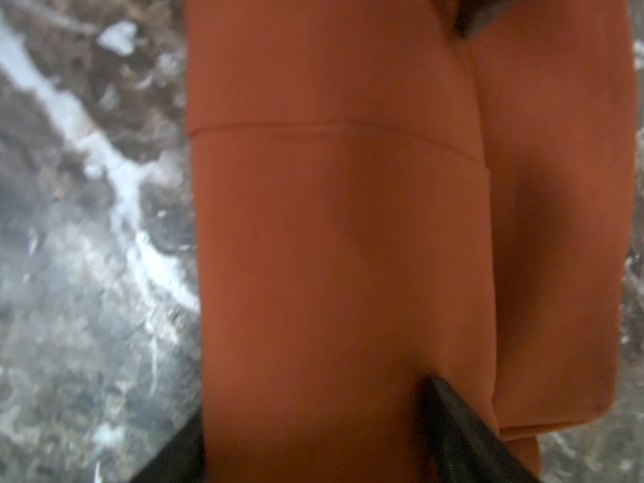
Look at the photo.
**Question:** Need to know the nearer one: the spot at (116, 353) or the spot at (239, 428).
**Answer:** The spot at (239, 428)

**Question:** How far is it from the spot at (97, 149) over to the spot at (116, 353)?
**Answer:** 2.4 in

**Question:** So which is further, the spot at (79, 118) or the spot at (549, 274)?
**Answer:** The spot at (549, 274)

**Question:** Find the depth of the spot at (111, 253).
**Answer:** 3.5 in

**Question:** Say the depth of the spot at (97, 149).
**Answer:** 3.4 in

**Question:** Measure the spot at (239, 428) to the spot at (549, 274), straight line.
**Answer:** 4.9 in

